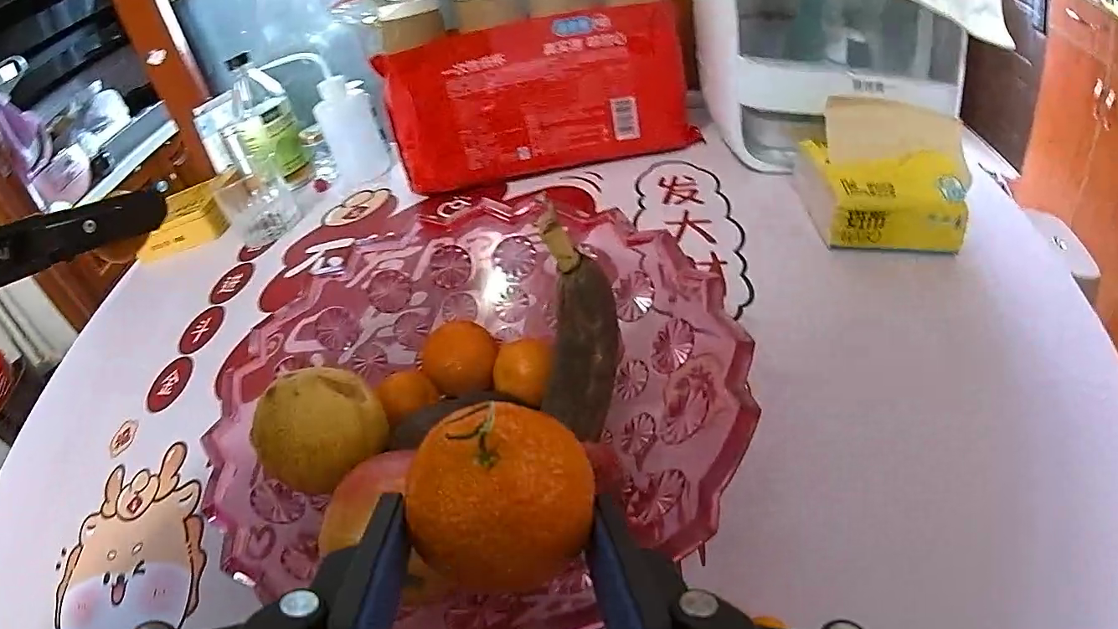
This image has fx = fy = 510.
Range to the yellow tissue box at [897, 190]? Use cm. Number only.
27.6
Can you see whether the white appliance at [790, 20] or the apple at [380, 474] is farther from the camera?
white appliance
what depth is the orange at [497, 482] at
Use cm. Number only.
10.4
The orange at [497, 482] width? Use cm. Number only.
4.1
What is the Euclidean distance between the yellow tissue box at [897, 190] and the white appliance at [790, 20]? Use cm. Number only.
15.8
